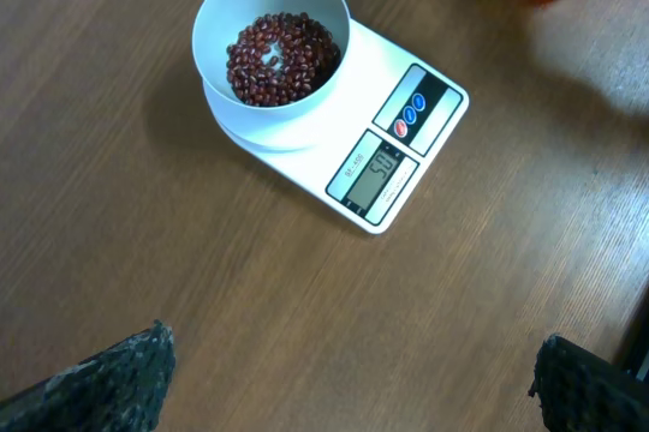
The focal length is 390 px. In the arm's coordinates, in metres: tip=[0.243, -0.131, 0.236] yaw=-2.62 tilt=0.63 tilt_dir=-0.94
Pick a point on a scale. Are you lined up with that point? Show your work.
Scale: pixel (358, 145)
Going straight down, the gripper lands at: (382, 302)
Offset right in the picture ≈ -0.019 m
Offset up in the picture ≈ 0.133 m
Picture right, in the arm's axes = (cos(yaw), sin(yaw)) = (cos(-2.62), sin(-2.62)) = (-0.867, -0.498)
Picture up, in the arm's axes = (-sin(yaw), cos(yaw)) = (0.498, -0.867)
Move = offset right × picture right + offset up × picture up = -0.019 × (-0.867, -0.498) + 0.133 × (0.498, -0.867) = (0.083, -0.106) m
Target = tip + move = (0.243, -0.131) + (0.083, -0.106) = (0.326, -0.237) m
Distance to move = √(0.083² + (-0.106)²) = 0.135 m
Lined up (within 0.02 m)? 0.135 ≥ 0.02, so no
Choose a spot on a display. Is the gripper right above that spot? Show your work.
Display: pixel (382, 163)
Going straight down, the gripper lands at: (382, 302)
Offset right in the picture ≈ 0.001 m
Offset up in the picture ≈ 0.118 m
Picture right, in the arm's axes = (cos(yaw), sin(yaw)) = (cos(-2.62), sin(-2.62)) = (-0.867, -0.498)
Picture up, in the arm's axes = (-sin(yaw), cos(yaw)) = (0.498, -0.867)
Move = offset right × picture right + offset up × picture up = 0.001 × (-0.867, -0.498) + 0.118 × (0.498, -0.867) = (0.058, -0.103) m
Target = tip + move = (0.243, -0.131) + (0.058, -0.103) = (0.301, -0.234) m
Distance to move = √(0.058² + (-0.103)²) = 0.118 m
Lined up (within 0.02 m)? 0.118 ≥ 0.02, so no
